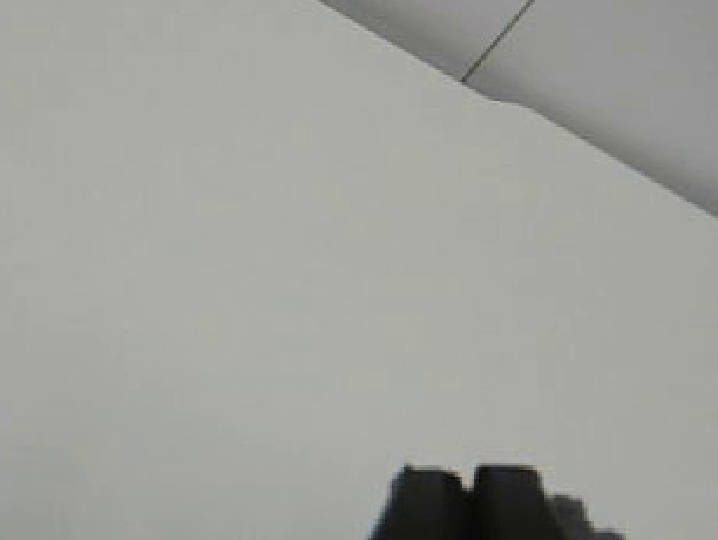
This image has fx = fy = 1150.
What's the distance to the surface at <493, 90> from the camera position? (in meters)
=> About 1.041 m
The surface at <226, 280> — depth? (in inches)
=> About 25.0 in
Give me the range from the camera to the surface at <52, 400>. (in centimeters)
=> About 51.8 cm
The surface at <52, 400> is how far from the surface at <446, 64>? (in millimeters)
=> About 594 mm
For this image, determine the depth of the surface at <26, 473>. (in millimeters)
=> About 487 mm
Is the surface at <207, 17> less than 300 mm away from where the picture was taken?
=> No
